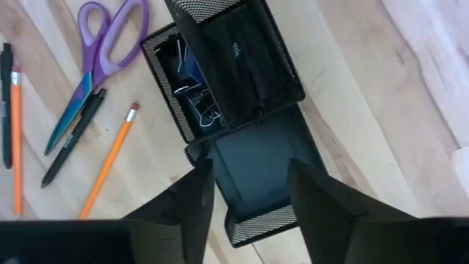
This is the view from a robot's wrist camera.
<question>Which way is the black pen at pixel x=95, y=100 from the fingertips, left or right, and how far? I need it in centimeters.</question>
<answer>Probably 16.0 centimeters to the left.</answer>
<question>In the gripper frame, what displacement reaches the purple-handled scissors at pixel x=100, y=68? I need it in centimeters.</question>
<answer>You'd move 15.0 centimeters to the left, 3.1 centimeters up and 15.8 centimeters forward.</answer>
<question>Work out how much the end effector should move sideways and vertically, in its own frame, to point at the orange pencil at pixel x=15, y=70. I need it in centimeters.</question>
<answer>In the gripper's own frame, pointing the fingers straight at the orange pencil at pixel x=15, y=70 calls for a shift of 25.5 centimeters to the left and 2.7 centimeters up.</answer>
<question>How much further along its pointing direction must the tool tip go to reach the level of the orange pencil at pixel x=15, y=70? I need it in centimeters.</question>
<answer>Roughly 17.6 centimeters.</answer>
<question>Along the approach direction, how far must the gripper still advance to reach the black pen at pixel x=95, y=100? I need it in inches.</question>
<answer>Looks like 6.1 inches.</answer>
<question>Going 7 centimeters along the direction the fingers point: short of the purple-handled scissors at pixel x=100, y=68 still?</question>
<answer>Yes.</answer>
